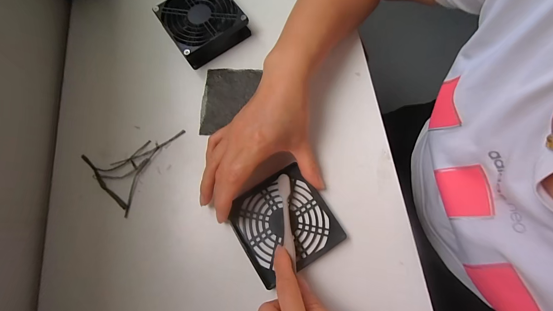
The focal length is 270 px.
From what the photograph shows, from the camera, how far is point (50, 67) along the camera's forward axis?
1.366 ft

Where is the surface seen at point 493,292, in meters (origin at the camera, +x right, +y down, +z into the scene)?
(0.205, 0.129, 0.250)

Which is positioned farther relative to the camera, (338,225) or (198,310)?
(198,310)

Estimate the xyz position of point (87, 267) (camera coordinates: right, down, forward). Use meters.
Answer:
(-0.394, 0.233, 0.554)

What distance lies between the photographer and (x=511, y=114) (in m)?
0.22

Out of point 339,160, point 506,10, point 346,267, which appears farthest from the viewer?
point 339,160

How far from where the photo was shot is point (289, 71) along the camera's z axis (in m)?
0.27

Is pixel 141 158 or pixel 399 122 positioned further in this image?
pixel 399 122

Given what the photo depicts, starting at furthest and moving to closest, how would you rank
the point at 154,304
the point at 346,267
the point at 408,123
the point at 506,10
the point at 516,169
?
the point at 154,304 → the point at 408,123 → the point at 346,267 → the point at 516,169 → the point at 506,10

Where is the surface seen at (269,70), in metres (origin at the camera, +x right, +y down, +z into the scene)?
(-0.008, -0.088, 0.274)

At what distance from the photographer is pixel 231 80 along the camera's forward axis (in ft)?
1.11

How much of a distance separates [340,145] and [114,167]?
26.8 cm

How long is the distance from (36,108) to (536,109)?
0.61 metres

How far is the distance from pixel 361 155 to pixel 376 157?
0.02m

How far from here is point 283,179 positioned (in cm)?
29.0

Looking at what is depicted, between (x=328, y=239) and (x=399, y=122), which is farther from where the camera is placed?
(x=399, y=122)

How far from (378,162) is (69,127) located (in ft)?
1.69

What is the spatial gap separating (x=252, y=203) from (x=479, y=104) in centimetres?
23.9

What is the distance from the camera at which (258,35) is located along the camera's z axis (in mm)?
357

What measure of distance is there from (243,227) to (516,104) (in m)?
0.27

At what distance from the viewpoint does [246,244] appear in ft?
0.93

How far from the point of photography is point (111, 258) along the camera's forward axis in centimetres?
58.3

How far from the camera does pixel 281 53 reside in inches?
10.88
